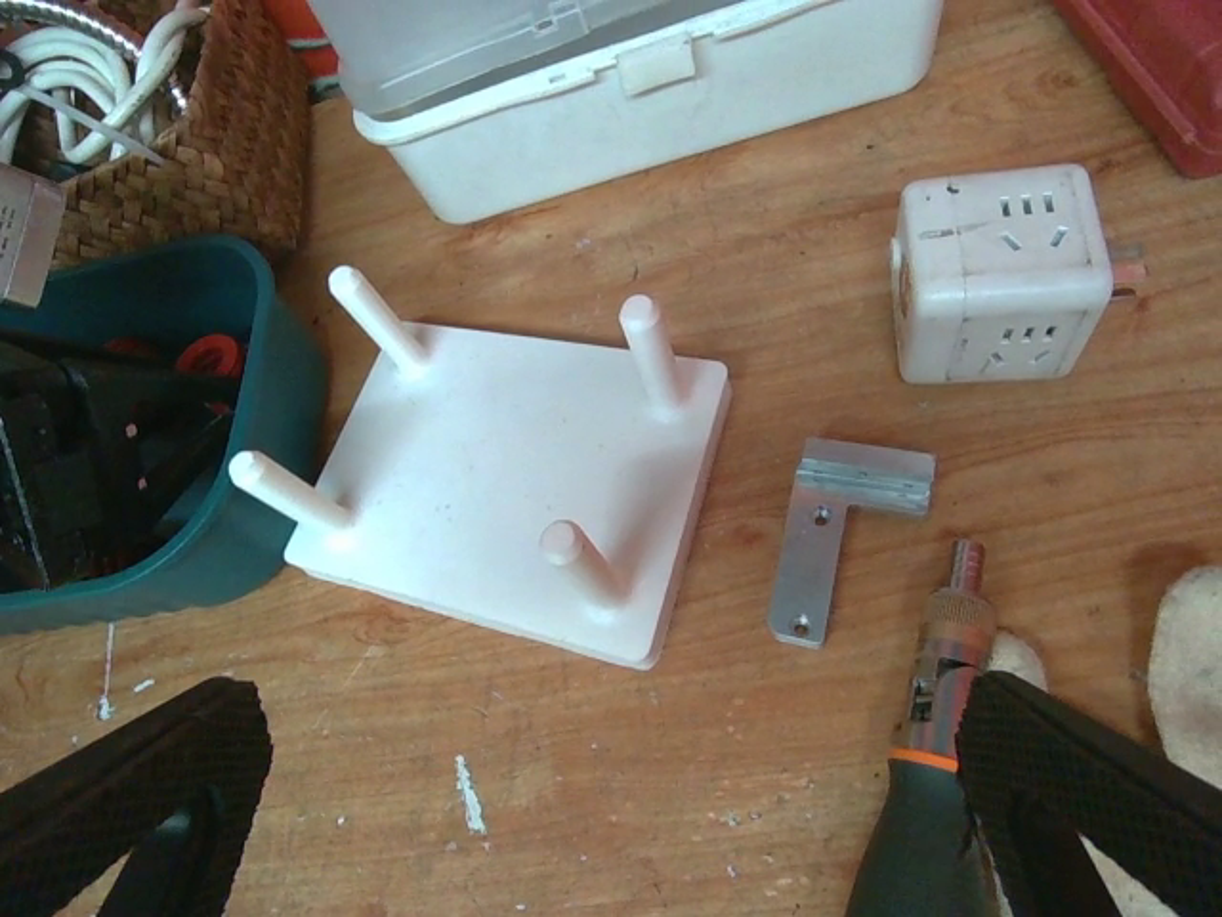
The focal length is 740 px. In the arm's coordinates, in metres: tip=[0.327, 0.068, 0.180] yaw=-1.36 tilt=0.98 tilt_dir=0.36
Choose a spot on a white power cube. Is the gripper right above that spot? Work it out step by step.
White power cube: pixel (1003, 268)
Spot straight below the gripper: (735, 795)
Gap right in the image ≈ 0.102 m
Gap up in the image ≈ 0.146 m
Image right, in the arm's axes = (cos(yaw), sin(yaw)) = (cos(-1.36), sin(-1.36)) = (0.209, -0.978)
Image up, in the arm's axes = (-sin(yaw), cos(yaw)) = (0.978, 0.209)
Move = gap right * image right + gap up * image up = 0.102 * (0.209, -0.978) + 0.146 * (0.978, 0.209) = (0.164, -0.069) m
Goal = tip + move = (0.327, 0.068) + (0.164, -0.069) = (0.491, -0.001) m
Distance to move = sqrt(0.164^2 + (-0.069)^2) = 0.178 m
Lined up (within 0.02 m)? 0.178 >= 0.02, so no
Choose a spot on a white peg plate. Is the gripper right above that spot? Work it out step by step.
White peg plate: pixel (499, 459)
Spot straight below the gripper: (735, 795)
Gap right in the image ≈ -0.082 m
Gap up in the image ≈ 0.124 m
Image right, in the arm's axes = (cos(yaw), sin(yaw)) = (cos(-1.36), sin(-1.36)) = (0.209, -0.978)
Image up, in the arm's axes = (-sin(yaw), cos(yaw)) = (0.978, 0.209)
Move = gap right * image right + gap up * image up = -0.082 * (0.209, -0.978) + 0.124 * (0.978, 0.209) = (0.104, 0.106) m
Goal = tip + move = (0.327, 0.068) + (0.104, 0.106) = (0.431, 0.174) m
Distance to move = sqrt(0.104^2 + 0.106^2) = 0.148 m
Lined up (within 0.02 m)? 0.148 >= 0.02, so no
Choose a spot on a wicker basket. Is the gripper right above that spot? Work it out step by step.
Wicker basket: pixel (182, 134)
Spot straight below the gripper: (735, 795)
Gap right in the image ≈ -0.209 m
Gap up in the image ≈ 0.260 m
Image right, in the arm's axes = (cos(yaw), sin(yaw)) = (cos(-1.36), sin(-1.36)) = (0.209, -0.978)
Image up, in the arm's axes = (-sin(yaw), cos(yaw)) = (0.978, 0.209)
Move = gap right * image right + gap up * image up = -0.209 * (0.209, -0.978) + 0.260 * (0.978, 0.209) = (0.211, 0.259) m
Goal = tip + move = (0.327, 0.068) + (0.211, 0.259) = (0.538, 0.327) m
Distance to move = sqrt(0.211^2 + 0.259^2) = 0.334 m
Lined up (within 0.02 m)? 0.334 >= 0.02, so no
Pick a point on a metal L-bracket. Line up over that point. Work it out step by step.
Metal L-bracket: pixel (829, 535)
Spot straight below the gripper: (735, 795)
Gap right in the image ≈ 0.040 m
Gap up in the image ≈ 0.081 m
Image right, in the arm's axes = (cos(yaw), sin(yaw)) = (cos(-1.36), sin(-1.36)) = (0.209, -0.978)
Image up, in the arm's axes = (-sin(yaw), cos(yaw)) = (0.978, 0.209)
Move = gap right * image right + gap up * image up = 0.040 * (0.209, -0.978) + 0.081 * (0.978, 0.209) = (0.088, -0.022) m
Goal = tip + move = (0.327, 0.068) + (0.088, -0.022) = (0.415, 0.046) m
Distance to move = sqrt(0.088^2 + (-0.022)^2) = 0.091 m
Lined up to begin with (within 0.02 m)? 0.091 >= 0.02, so no
